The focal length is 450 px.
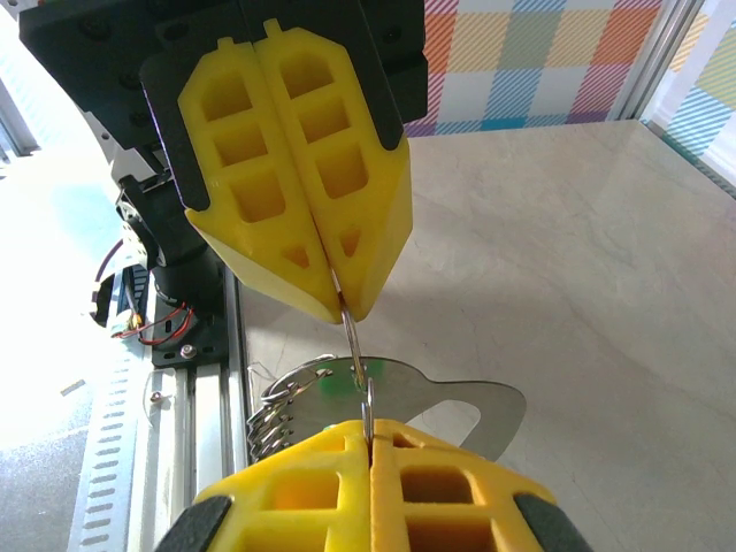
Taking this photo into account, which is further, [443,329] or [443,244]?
[443,244]

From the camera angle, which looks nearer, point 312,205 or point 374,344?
point 312,205

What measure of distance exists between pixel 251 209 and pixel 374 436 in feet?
0.182

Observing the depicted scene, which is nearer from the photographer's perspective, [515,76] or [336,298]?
[336,298]

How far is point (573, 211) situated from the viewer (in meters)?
0.614

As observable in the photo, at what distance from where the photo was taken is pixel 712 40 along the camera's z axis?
69.1cm

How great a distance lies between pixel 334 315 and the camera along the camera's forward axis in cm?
9.7

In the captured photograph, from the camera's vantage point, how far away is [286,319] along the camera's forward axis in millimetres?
469

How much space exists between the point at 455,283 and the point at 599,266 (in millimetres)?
186

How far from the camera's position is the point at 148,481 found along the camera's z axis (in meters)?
0.356

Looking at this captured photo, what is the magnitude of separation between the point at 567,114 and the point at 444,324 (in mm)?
582

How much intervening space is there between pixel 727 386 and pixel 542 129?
48.1 cm

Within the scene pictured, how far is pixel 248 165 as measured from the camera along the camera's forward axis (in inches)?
3.85

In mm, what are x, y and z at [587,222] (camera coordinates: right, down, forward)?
(300, -74, 600)

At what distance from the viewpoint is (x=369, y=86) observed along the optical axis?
10.0cm

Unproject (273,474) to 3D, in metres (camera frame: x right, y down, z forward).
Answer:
(-0.014, 0.031, 0.071)

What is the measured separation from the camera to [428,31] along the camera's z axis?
2.157ft

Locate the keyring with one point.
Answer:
[355, 345]
